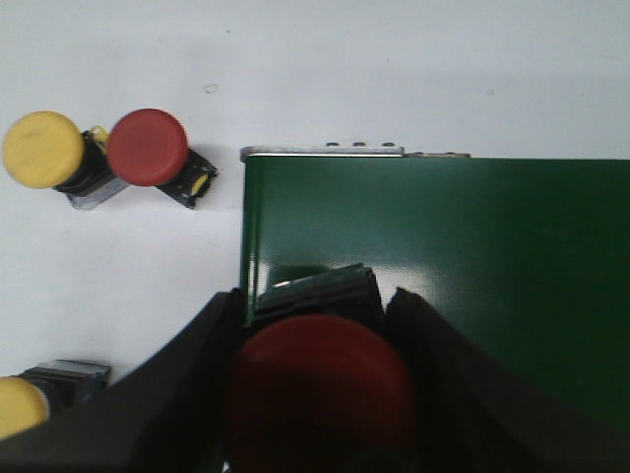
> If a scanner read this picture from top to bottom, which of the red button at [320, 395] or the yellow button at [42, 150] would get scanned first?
The yellow button
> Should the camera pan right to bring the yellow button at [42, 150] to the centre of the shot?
No
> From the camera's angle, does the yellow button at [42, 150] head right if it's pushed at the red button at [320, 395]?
Yes
